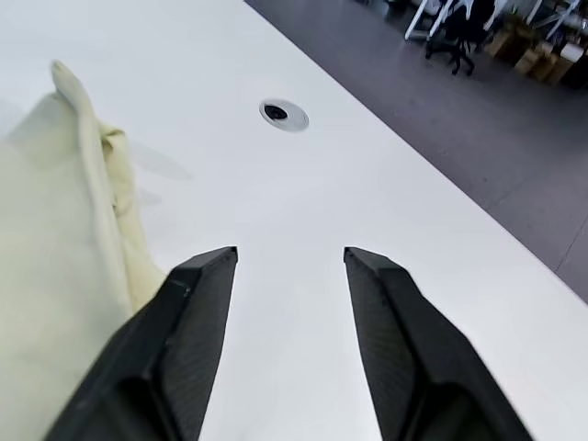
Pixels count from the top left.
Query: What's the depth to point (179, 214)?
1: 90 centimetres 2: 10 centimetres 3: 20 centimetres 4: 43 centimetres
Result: 3
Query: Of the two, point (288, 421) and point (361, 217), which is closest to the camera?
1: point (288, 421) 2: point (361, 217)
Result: 1
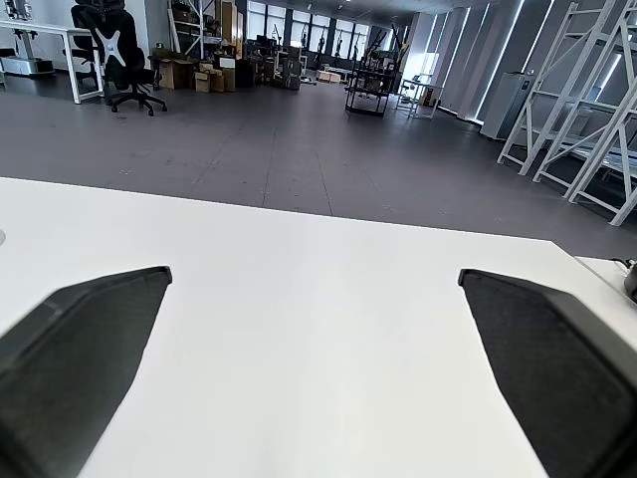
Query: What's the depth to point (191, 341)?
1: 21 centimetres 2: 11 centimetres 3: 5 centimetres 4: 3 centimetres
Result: 1
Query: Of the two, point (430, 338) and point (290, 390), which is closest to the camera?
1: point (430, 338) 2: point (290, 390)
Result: 2
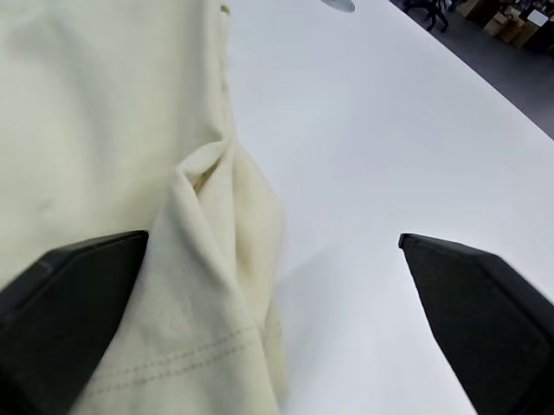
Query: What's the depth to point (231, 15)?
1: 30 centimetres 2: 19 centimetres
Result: 2
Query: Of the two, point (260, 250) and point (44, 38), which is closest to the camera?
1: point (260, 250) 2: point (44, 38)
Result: 1
